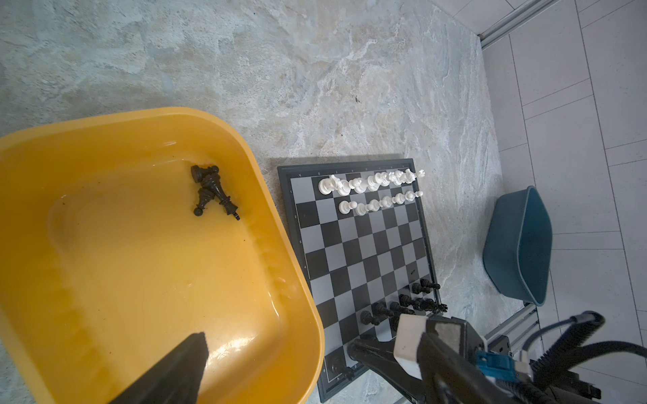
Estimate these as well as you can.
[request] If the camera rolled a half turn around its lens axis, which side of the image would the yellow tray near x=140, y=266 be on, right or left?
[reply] Right
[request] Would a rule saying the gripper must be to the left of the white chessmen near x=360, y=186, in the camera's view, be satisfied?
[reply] Yes
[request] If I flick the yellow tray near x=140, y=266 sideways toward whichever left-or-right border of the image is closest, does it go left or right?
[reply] Left
